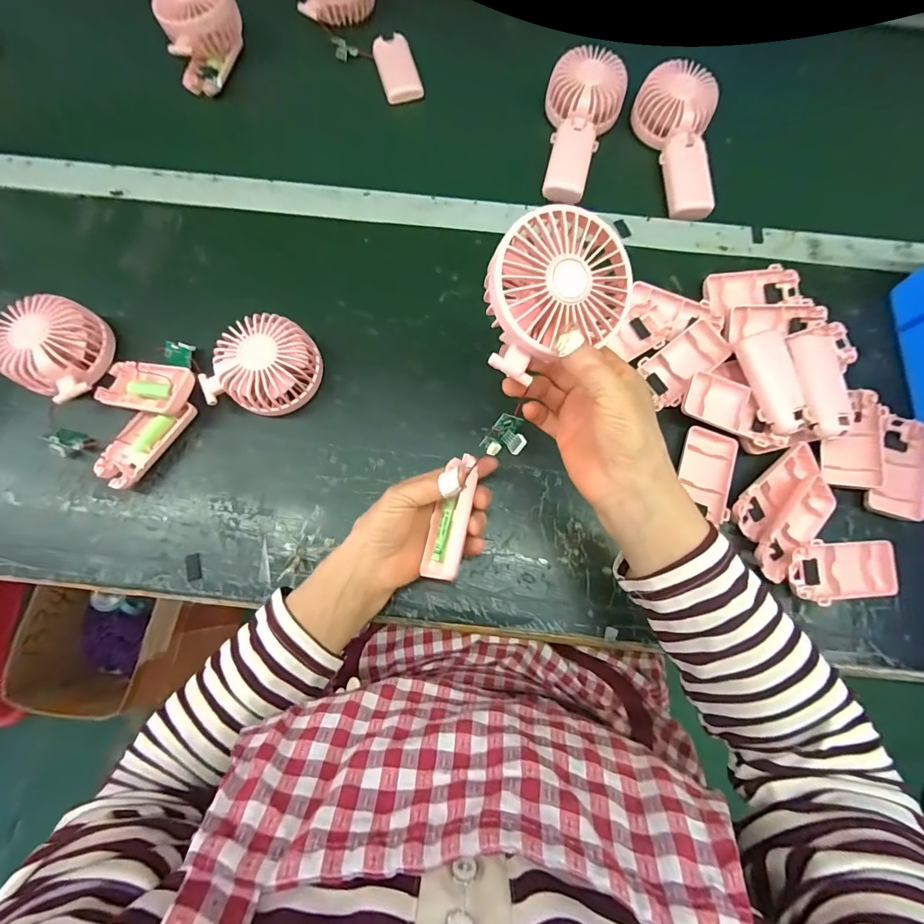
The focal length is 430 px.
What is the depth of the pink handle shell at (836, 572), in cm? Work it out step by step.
Opposite edges: (788, 574), (897, 572)
Physical span ≈ 9.4 cm
Apparent span = √((897 − 788)² + (574 − 572)²) = 109 px
Depth = focal length × physical span / apparent span = 430 × 9.4 / 109 = 37.1 cm
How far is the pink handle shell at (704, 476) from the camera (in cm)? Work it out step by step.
Opposite edges: (729, 437), (716, 526)
Physical span ≈ 8.3 cm
Apparent span = √((729 − 716)² + (526 − 437)²) = 90 px
Depth = focal length × physical span / apparent span = 430 × 8.3 / 90 = 39.7 cm
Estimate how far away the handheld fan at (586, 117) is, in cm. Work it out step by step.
Opposite edges: (597, 46), (558, 203)
Physical span ≈ 18.2 cm
Apparent span = √((597 − 558)² + (203 − 46)²) = 162 px
Depth = focal length × physical span / apparent span = 430 × 18.2 / 162 = 48.3 cm
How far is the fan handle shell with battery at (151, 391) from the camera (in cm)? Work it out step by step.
Opposite edges: (97, 387), (188, 400)
Physical span ≈ 8.5 cm
Apparent span = √((188 − 97)² + (400 − 387)²) = 92 px
Depth = focal length × physical span / apparent span = 430 × 8.5 / 92 = 39.7 cm
